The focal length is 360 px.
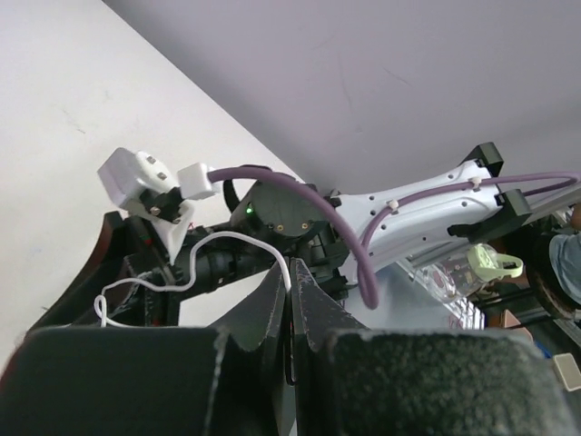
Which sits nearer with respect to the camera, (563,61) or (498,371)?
(498,371)

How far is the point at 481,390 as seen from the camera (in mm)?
30

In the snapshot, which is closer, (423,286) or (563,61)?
(563,61)

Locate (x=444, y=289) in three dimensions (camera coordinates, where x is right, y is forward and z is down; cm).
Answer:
(39.6, 92.5, 17.1)

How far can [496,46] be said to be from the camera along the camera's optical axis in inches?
23.13

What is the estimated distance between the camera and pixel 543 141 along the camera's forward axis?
0.653 m

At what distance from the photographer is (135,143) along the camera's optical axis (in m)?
0.652

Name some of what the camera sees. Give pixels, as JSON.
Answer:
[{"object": "thin white cable", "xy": [238, 238]}]

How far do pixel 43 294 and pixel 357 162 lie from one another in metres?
0.651

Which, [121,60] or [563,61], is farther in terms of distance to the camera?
[121,60]

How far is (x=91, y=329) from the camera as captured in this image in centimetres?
3.3

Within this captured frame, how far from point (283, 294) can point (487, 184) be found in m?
0.364

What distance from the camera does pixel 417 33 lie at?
2.037ft

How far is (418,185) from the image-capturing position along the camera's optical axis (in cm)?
39.2

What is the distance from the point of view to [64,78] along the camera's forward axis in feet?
2.066

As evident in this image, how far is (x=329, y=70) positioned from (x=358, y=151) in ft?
0.619

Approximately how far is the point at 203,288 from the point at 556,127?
679mm

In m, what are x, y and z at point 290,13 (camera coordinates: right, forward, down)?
(-0.005, 0.682, -0.406)
